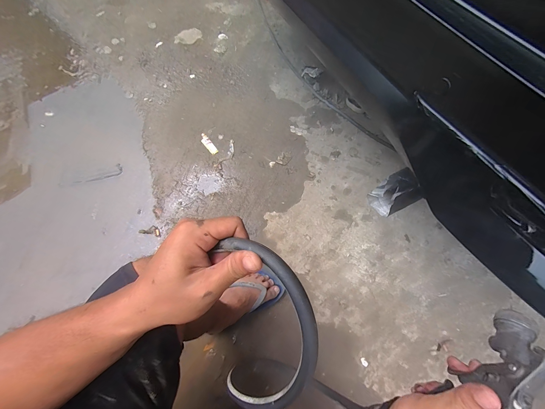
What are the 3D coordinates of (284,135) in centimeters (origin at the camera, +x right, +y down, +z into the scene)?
(4.8, -28.3, 100.9)

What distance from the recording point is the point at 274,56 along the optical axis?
1184mm

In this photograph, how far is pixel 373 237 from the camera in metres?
0.836

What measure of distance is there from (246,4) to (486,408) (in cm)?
170.4

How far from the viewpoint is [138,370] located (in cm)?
28.7

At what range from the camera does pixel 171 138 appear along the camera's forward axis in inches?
39.90

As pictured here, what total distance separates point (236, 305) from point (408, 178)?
1.771 feet

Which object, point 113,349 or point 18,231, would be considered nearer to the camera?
point 113,349

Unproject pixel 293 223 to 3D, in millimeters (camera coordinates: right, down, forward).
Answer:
(73, 68, 869)

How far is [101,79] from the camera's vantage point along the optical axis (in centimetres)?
113.3

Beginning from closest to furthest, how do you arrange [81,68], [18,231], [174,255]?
[174,255], [18,231], [81,68]

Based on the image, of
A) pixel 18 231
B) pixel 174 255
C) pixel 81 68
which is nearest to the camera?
pixel 174 255

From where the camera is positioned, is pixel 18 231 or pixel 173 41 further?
pixel 173 41

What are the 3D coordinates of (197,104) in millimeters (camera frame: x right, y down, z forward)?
(-329, -436, 1067)

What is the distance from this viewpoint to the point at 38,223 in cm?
88.2

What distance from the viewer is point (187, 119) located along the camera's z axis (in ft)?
3.402

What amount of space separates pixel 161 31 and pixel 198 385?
5.026 ft

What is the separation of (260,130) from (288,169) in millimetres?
216

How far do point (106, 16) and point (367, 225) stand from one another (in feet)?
5.377

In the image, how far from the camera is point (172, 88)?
111.2cm

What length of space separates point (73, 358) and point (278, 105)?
3.424 ft

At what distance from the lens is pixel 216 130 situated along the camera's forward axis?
1.020 m

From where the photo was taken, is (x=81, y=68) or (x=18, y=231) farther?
(x=81, y=68)
